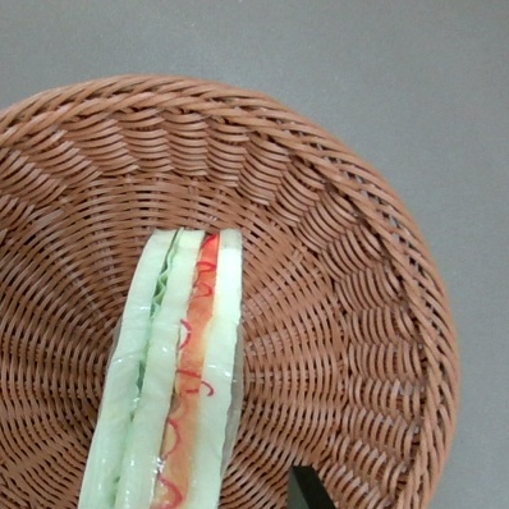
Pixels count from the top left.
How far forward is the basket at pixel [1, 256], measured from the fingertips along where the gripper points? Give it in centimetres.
Approx. 12 centimetres.
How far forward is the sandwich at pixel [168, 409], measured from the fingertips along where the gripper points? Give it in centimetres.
Approx. 2 centimetres.
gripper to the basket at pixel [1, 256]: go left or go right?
Left.
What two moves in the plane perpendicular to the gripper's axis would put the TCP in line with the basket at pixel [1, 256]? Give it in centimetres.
9 centimetres left, 6 centimetres up.
